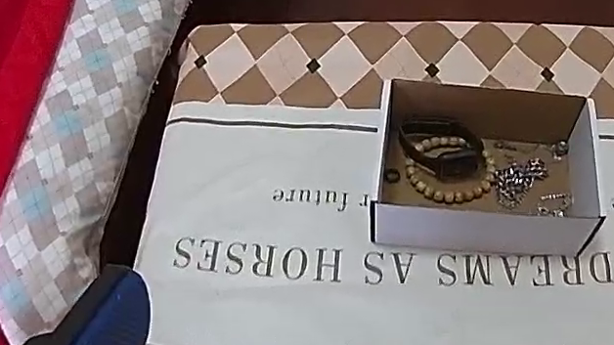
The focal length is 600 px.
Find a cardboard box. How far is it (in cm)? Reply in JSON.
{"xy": [520, 116], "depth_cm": 53.3}
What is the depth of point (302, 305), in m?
0.45
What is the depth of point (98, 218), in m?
0.53
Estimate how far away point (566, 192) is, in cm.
52.6
